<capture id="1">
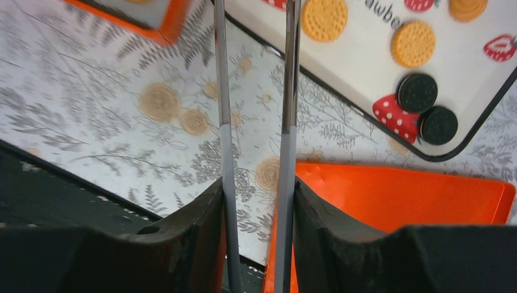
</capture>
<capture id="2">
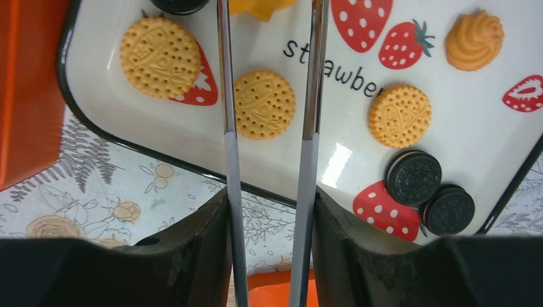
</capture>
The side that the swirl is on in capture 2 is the right.
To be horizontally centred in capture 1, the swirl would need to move right.
